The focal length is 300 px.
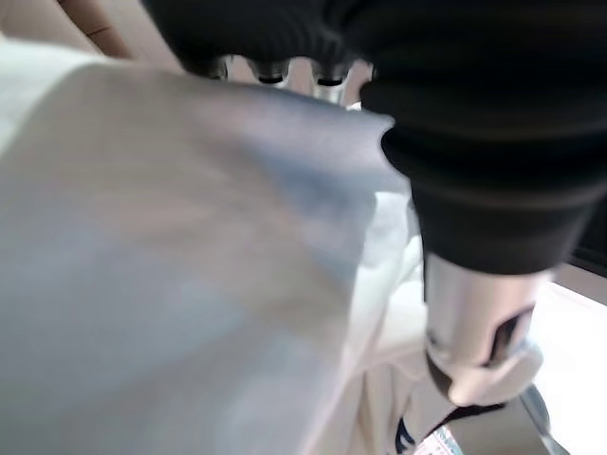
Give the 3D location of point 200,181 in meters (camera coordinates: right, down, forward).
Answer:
(-0.052, -0.030, 0.143)

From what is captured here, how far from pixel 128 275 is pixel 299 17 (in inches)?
4.33

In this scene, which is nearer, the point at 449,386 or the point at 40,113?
the point at 449,386

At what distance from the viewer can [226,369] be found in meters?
0.102

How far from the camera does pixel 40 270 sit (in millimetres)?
122

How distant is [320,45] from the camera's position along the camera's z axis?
0.072m

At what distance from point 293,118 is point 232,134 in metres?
0.029

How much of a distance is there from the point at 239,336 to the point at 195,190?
75mm

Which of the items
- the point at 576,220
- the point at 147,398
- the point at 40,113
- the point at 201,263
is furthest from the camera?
the point at 40,113

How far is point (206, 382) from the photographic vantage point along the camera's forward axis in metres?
0.099

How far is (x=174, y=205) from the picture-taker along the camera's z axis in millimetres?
138

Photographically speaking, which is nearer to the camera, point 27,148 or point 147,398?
point 147,398

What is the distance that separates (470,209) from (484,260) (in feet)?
0.048

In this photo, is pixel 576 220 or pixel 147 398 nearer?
pixel 576 220

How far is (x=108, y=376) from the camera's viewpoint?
0.317 feet

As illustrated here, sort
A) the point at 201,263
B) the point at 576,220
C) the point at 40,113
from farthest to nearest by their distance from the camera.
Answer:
the point at 40,113, the point at 201,263, the point at 576,220

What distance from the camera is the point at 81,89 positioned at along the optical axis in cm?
13.1

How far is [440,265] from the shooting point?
0.079 meters

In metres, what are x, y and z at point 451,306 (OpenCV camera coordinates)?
(0.040, 0.018, 0.084)

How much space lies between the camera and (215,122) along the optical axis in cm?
12.5

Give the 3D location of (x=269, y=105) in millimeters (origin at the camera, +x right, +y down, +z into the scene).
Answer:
(-15, -52, 112)

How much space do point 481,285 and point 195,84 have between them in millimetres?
112

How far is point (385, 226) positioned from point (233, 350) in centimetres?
7.4
